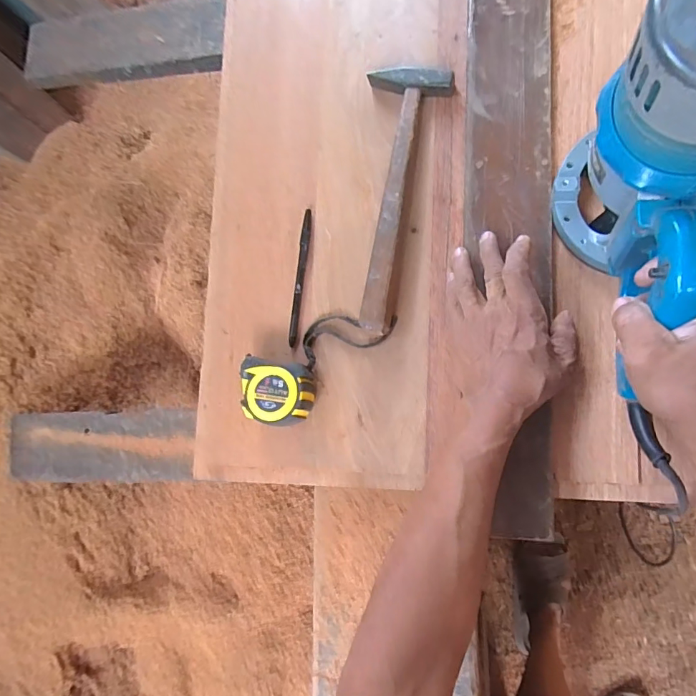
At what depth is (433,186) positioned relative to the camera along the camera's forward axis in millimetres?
471

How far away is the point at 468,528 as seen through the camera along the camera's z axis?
1.018 ft

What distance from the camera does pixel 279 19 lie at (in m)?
0.564

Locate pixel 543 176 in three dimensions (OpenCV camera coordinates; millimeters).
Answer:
(196, -168, 427)

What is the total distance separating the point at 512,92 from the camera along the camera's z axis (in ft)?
1.473

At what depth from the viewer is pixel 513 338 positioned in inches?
14.35

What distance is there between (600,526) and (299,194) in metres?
0.946

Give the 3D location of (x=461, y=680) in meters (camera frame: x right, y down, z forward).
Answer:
(0.117, 0.340, 0.418)

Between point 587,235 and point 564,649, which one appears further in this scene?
point 564,649

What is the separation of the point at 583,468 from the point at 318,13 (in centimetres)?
57.4

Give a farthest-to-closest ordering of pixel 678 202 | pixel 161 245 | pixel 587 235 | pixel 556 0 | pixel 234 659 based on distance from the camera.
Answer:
1. pixel 161 245
2. pixel 234 659
3. pixel 556 0
4. pixel 587 235
5. pixel 678 202

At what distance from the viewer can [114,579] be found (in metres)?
0.660

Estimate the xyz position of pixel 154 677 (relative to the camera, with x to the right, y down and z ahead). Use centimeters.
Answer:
(-27.3, 47.9, 66.1)

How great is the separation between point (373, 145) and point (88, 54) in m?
0.442

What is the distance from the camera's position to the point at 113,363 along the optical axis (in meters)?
0.701

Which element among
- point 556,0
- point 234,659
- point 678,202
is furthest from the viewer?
point 234,659

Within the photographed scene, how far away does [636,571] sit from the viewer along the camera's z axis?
2.929 feet

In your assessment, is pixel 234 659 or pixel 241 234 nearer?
pixel 241 234

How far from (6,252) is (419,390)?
2.108ft

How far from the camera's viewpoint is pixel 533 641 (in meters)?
0.850

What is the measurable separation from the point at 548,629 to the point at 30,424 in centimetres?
97.2

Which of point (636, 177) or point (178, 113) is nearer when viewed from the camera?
point (636, 177)

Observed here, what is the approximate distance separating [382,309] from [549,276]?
165 millimetres
